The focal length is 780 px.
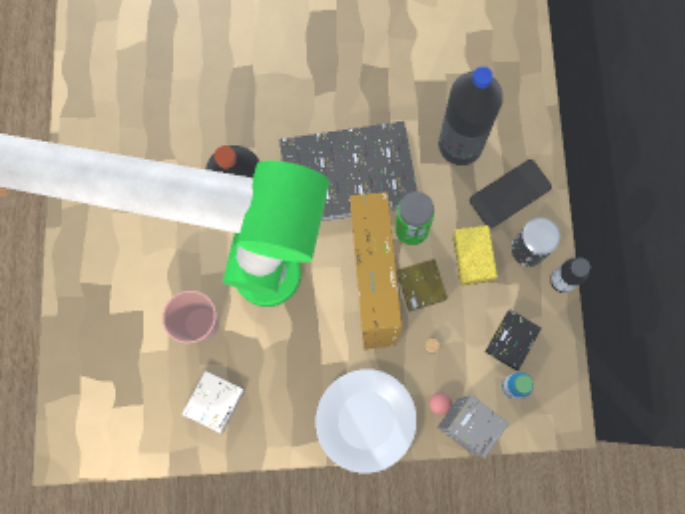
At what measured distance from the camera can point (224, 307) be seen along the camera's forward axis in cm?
144.1

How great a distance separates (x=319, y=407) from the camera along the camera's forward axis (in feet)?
4.52

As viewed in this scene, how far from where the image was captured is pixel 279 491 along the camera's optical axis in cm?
222.5

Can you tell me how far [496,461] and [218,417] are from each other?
1109mm

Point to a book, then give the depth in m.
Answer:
(357, 164), 1.460 m

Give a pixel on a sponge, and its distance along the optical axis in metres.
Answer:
(474, 256), 1.403 metres

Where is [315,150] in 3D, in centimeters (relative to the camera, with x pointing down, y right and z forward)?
(-20.0, -5.0, 146.9)

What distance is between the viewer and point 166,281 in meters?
1.46

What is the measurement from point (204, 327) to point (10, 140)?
0.51 meters

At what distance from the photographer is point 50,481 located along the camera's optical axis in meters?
1.39

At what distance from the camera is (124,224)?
1.48 m

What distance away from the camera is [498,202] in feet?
4.77

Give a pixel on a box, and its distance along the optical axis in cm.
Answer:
(421,285), 140.6 cm

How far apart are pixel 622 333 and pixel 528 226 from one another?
479 mm

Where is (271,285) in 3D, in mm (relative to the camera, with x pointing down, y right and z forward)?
(46, -112, 1267)

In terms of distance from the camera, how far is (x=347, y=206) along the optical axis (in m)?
1.45

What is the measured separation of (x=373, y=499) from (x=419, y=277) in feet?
3.37
